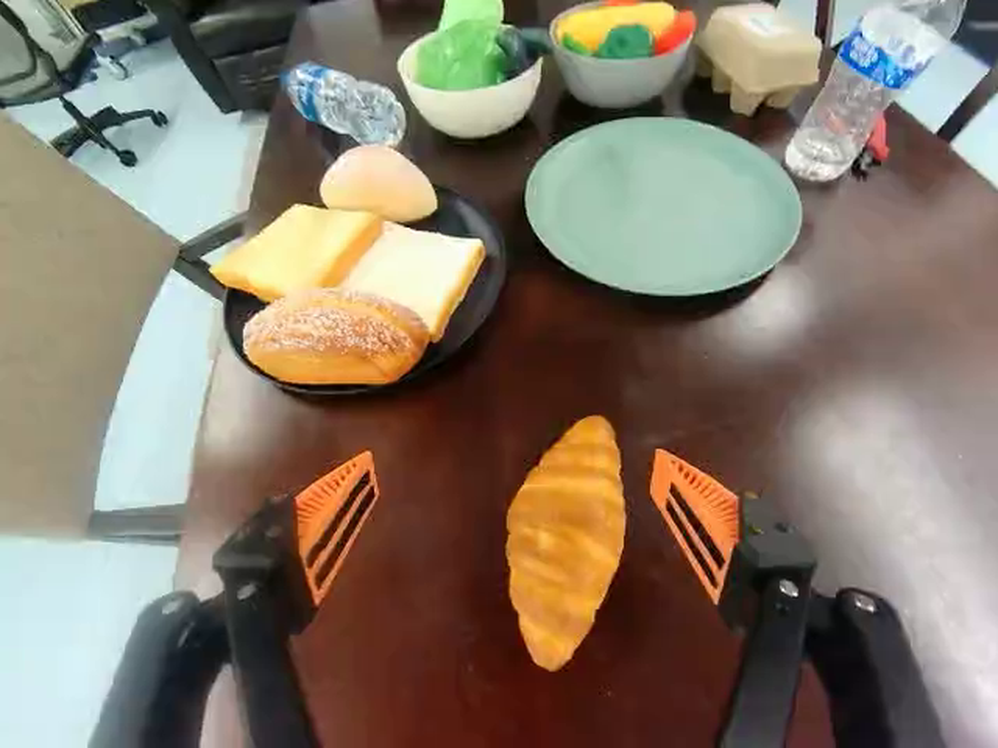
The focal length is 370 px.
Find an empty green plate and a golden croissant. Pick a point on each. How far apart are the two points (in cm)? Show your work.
Empty green plate: pixel (663, 206), depth ≈ 36.8 cm
Golden croissant: pixel (565, 538), depth ≈ 19.9 cm
Difference across the image ≈ 28.7 cm
Depth difference = 36.8 − 19.9 = 16.9 cm
Distance = √(difference across the image² + depth difference²) = √(28.7² + 16.9²) = 33.3 cm
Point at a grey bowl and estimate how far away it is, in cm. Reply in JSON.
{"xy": [621, 78], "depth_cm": 41.1}
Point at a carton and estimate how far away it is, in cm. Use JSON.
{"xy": [760, 50], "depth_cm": 39.3}
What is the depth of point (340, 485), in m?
0.150
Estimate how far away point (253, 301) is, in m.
0.329
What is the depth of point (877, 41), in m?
0.283
